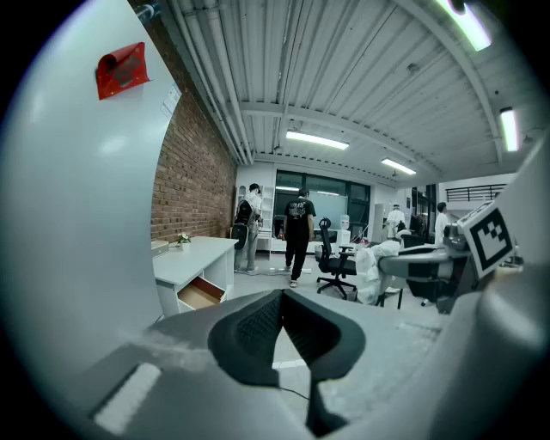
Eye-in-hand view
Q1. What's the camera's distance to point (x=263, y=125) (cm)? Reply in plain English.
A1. It's about 220 centimeters away.

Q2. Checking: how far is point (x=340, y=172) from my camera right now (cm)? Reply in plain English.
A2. 375 centimeters, roughly.

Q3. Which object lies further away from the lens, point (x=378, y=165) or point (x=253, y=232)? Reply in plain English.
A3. Point (x=378, y=165) is further.

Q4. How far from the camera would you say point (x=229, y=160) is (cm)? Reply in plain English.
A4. Estimated at 270 centimeters.

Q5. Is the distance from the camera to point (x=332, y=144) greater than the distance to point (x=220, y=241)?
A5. yep

